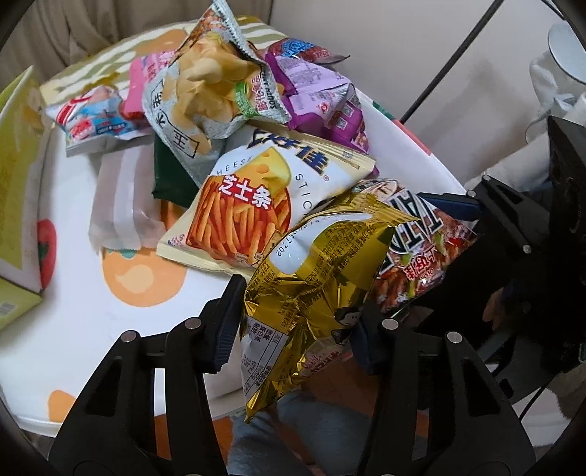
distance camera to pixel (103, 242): 14.3cm
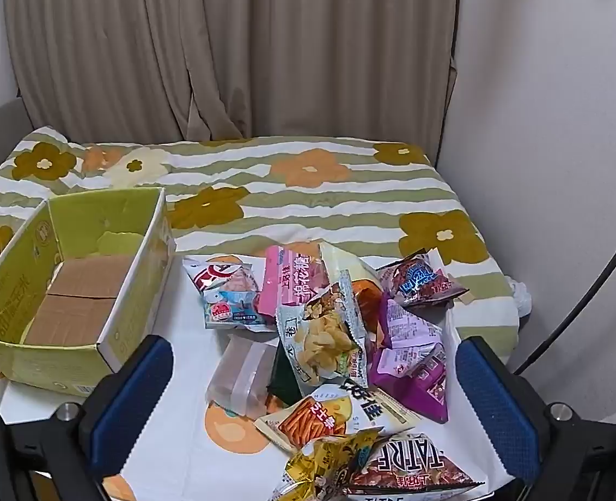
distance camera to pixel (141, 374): 8.9cm
